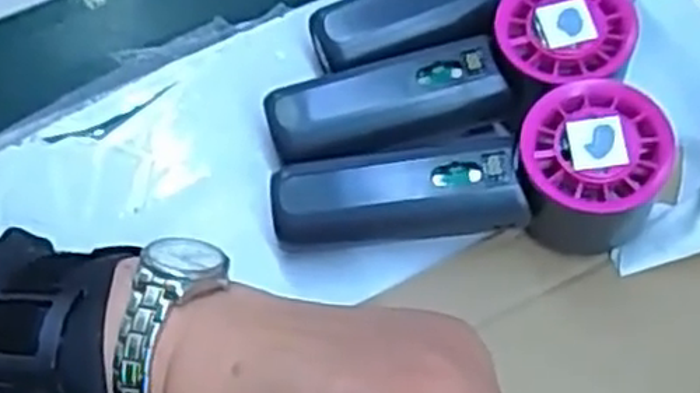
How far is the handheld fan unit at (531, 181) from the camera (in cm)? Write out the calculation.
Endpoints: (281, 169), (676, 169)
Actual size ≈ 16.3 cm
Size in pixels = 676 − 281 = 395 px
Focal length ≈ 930 px
Distance = focal length × actual size / size in pixels = 930 × 16.3 / 395 = 38.4 cm
